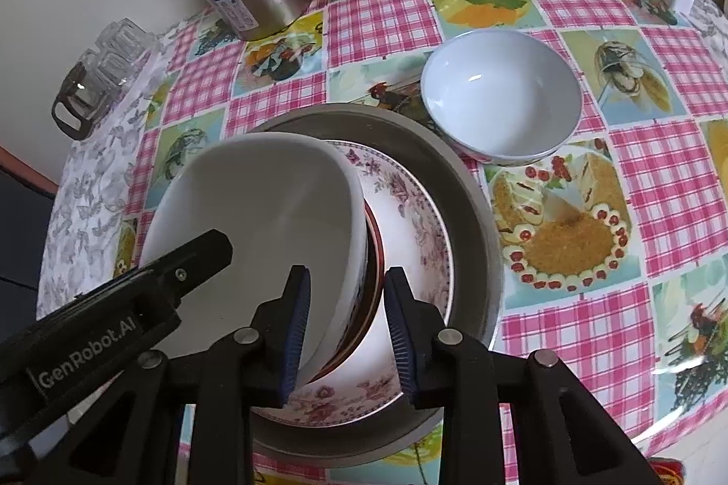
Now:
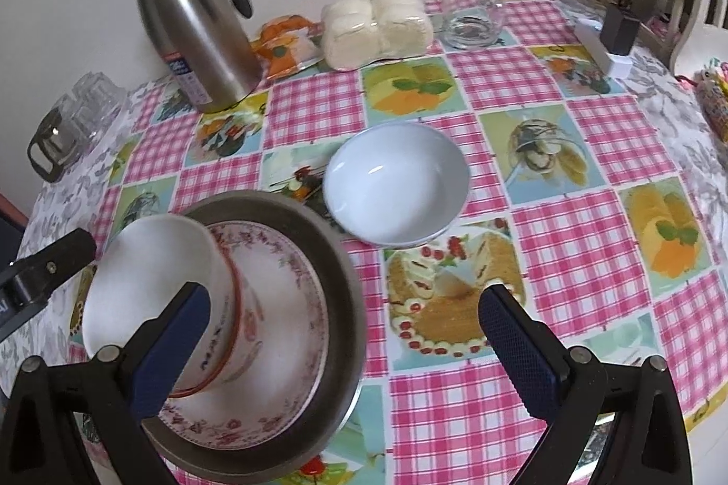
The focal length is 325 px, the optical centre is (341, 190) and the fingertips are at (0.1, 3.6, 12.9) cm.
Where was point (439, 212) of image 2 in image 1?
[544, 127]
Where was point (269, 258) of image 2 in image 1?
[364, 182]
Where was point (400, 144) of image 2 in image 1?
[496, 52]
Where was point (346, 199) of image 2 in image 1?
[446, 109]
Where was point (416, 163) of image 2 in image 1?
[516, 73]
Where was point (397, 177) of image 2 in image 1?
[498, 86]
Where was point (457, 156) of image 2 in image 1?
[561, 66]
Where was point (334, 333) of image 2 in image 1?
[461, 266]
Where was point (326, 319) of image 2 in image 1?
[450, 249]
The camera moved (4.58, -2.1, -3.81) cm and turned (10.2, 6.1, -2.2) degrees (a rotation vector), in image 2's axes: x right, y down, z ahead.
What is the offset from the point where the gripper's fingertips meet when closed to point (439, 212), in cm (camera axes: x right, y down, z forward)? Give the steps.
In image 1: (544, 127)
Lens distortion: too large to triangulate
Estimated depth ≈ 25.0 cm
Right of the camera ≈ 7.8 cm
Down from the camera ≈ 1.8 cm
From the fingertips = (right, down, depth) - fingertips = (7.8, 1.8, 25.0) - (0.1, 3.6, 12.9) = (7.7, -1.8, 12.1) cm
Between the fingers? no
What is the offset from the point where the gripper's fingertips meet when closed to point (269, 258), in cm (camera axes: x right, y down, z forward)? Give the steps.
In image 1: (364, 182)
Lens distortion: small
With the camera's turn undone = (364, 182) rotated by (-10.2, -6.1, 2.2) degrees = (329, 240)
Parallax in x = 329 - 269 = 60 px
Pixels from centre = 329 - 341 = -12 px
Depth = (focal length · move right - pixels from centre · move ahead) / parallax = (325 · 4.58 - (-12) · (-3.81)) / 60 = (1488.5 - 45.72) / 60 = 1442.78 / 60 = 24.0 cm
Right of the camera ≈ -5.5 cm
Down from the camera ≈ 5.2 cm
From the fingertips = (right, down, depth) - fingertips = (-5.5, 5.2, 24.0) - (0.1, 3.6, 12.9) = (-5.6, 1.6, 11.1) cm
Between the fingers? no
